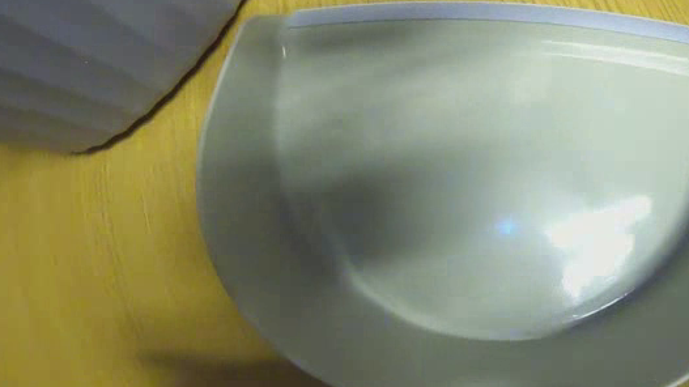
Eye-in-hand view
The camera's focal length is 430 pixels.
| deeper of the pale grey plastic dustpan at (496, 183) and point (437, 374) | the pale grey plastic dustpan at (496, 183) |
| point (568, 260) distance from lens | 134 mm |
| point (399, 220) depth from viewpoint | 156 mm |
